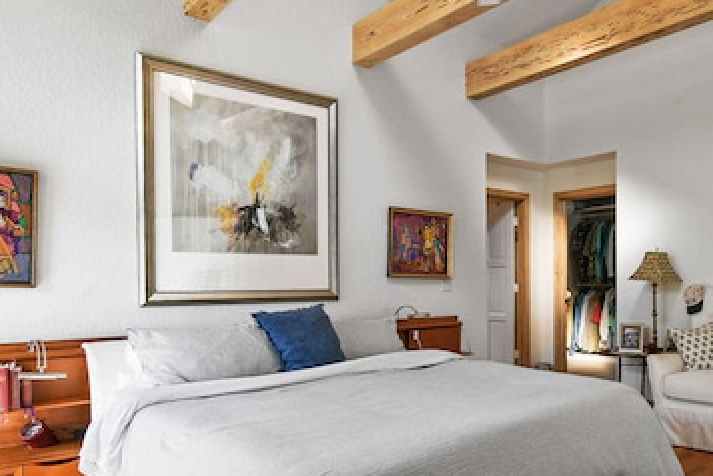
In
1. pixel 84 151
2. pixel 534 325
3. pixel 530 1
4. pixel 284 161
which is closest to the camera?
pixel 84 151

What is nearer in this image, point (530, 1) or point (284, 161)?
point (284, 161)

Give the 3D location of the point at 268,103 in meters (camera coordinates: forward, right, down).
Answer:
(3.98, -0.52, -0.84)

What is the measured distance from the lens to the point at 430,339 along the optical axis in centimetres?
448

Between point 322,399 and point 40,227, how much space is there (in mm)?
1778

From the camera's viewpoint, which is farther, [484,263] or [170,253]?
[484,263]

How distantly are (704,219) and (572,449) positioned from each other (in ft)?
10.7

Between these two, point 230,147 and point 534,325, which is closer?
point 230,147

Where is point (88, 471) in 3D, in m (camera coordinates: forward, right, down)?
(2.65, -1.14, 1.02)

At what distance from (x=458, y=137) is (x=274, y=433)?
3.55 metres

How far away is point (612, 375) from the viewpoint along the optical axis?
5.34 metres

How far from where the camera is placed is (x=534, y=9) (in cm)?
499

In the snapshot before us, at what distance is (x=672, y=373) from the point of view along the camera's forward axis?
3777mm

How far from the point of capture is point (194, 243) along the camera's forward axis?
3646 mm

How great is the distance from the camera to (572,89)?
18.0 ft

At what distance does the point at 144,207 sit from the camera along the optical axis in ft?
11.4

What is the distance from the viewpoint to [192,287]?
3617 mm

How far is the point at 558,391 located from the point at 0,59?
307 cm

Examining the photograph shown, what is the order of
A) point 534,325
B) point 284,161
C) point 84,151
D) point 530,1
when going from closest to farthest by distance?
1. point 84,151
2. point 284,161
3. point 530,1
4. point 534,325

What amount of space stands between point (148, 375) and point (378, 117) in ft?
8.26

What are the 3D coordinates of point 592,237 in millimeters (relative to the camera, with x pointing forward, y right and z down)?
(5697, 2380, -11)

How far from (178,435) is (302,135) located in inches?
96.6

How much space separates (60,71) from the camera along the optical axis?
11.0ft
